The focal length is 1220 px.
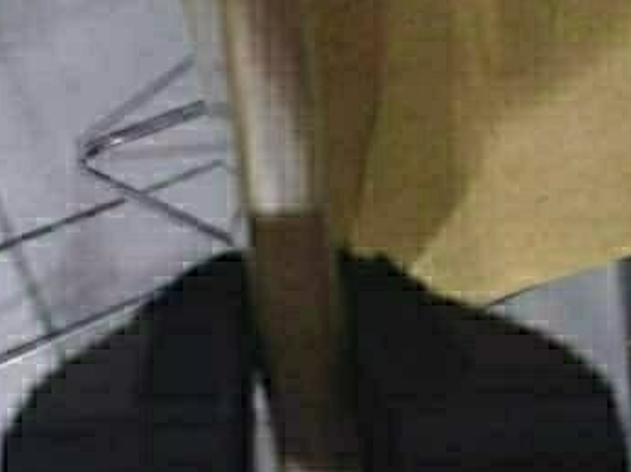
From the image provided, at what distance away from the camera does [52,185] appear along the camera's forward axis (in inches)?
38.47

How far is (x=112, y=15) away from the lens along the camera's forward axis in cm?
93.0

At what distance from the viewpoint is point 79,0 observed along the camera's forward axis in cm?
91.6

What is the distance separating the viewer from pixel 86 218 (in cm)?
100.4

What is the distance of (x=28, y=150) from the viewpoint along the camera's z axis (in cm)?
95.6

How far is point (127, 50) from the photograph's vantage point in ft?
3.10

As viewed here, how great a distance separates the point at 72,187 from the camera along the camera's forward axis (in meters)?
0.98
